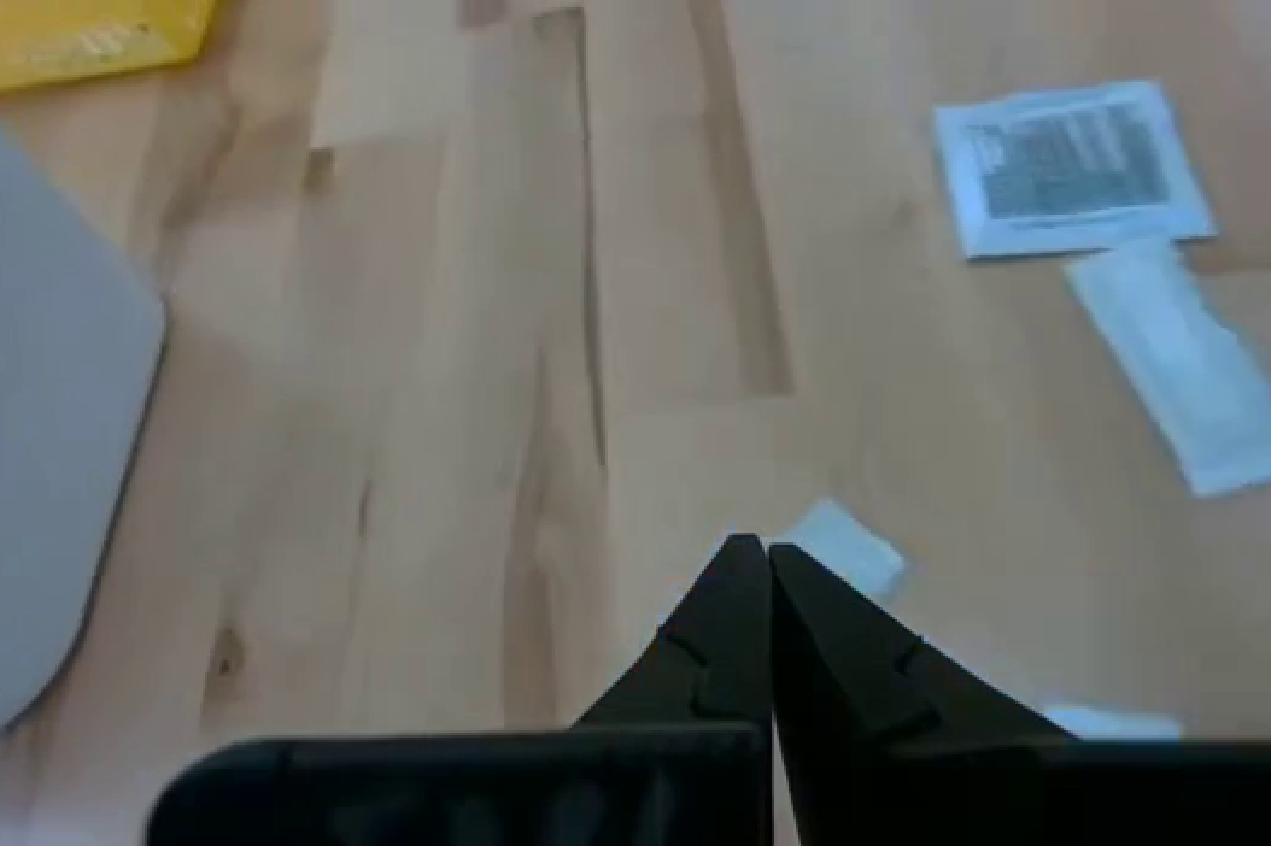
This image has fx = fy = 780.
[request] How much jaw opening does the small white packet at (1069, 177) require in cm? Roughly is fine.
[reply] 6
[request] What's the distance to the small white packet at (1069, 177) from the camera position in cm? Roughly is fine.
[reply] 19
